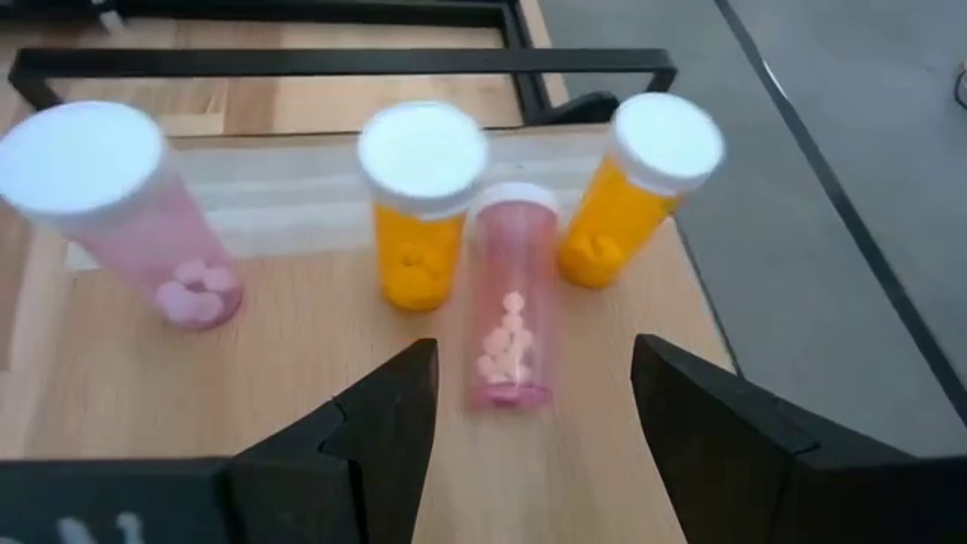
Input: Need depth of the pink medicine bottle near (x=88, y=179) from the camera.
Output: Around 8.4 cm
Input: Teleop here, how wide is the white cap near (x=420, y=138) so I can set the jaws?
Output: Around 2.4 cm
